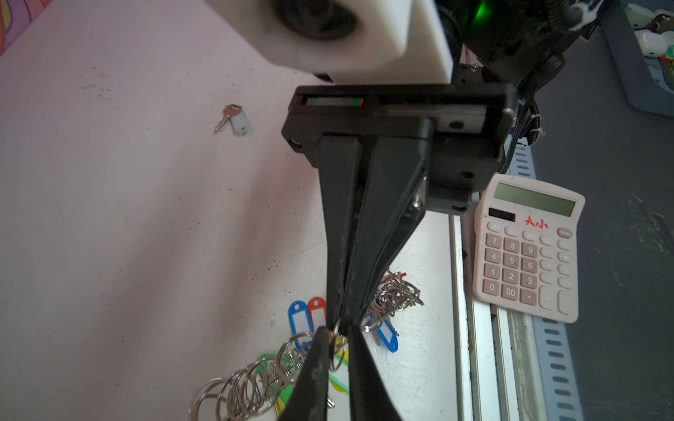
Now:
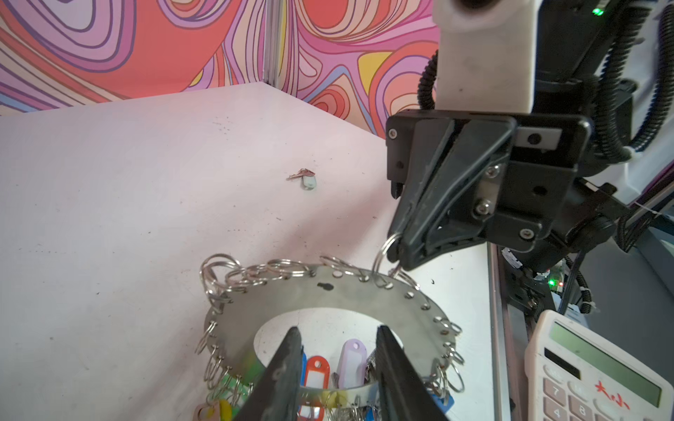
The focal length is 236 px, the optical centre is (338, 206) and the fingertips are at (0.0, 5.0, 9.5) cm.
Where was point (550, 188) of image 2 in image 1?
[477, 172]
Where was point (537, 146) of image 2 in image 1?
[461, 131]
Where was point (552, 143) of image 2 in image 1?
[476, 127]
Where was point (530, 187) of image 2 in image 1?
[457, 171]
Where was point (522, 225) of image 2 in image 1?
[454, 203]
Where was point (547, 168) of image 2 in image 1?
[470, 160]
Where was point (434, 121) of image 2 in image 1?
[338, 144]
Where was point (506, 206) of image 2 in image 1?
[438, 183]
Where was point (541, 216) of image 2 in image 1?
[471, 189]
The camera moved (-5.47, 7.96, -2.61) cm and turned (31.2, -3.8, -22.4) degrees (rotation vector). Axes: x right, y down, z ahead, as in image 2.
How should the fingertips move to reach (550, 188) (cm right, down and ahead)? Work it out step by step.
In image 1: (477, 172)
Lens distortion: small
With the camera's turn undone = (477, 172) rotated by (-31.2, 3.8, 22.4) degrees = (497, 379)
Shift in y = 379 - 188 = 191 px
Pixels from centre = 379 - 206 = 173 px
Depth = (focal length · move down - pixels from centre · move ahead) / shift = (236 · 7.96 - 173 · (-2.61)) / 191 = (1878.56 - (-451.53)) / 191 = 2330.09 / 191 = 12.2 cm
Right of the camera = (x - centre x) · depth / focal length = (550 - 338) · 12.2 / 236 = 11.0 cm
Down from the camera = (y - centre y) · depth / focal length = (188 - 206) · 12.2 / 236 = -0.9 cm
Offset = (right, down, depth) - fingertips = (11.0, -0.9, 12.2) - (0.0, 5.0, 9.5) = (11.0, -5.9, 2.7) cm
Is that point where the fingertips would close? no
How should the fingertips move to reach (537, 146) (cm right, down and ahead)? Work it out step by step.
In image 1: (461, 131)
Lens distortion: small
With the camera's turn undone = (461, 131) rotated by (-31.2, 3.8, 22.4) degrees = (481, 320)
Shift in y = 320 - 146 = 174 px
Pixels from centre = 320 - 206 = 114 px
Depth = (focal length · move down - pixels from centre · move ahead) / shift = (236 · 7.96 - 114 · (-2.61)) / 174 = (1878.56 - (-297.54)) / 174 = 2176.1 / 174 = 12.5 cm
Right of the camera ≈ 10.5 cm
Down from the camera ≈ -3.0 cm
Offset = (right, down, depth) - fingertips = (10.5, -3.0, 12.5) - (0.0, 5.0, 9.5) = (10.5, -8.0, 3.0) cm
Is that point where the fingertips would close? no
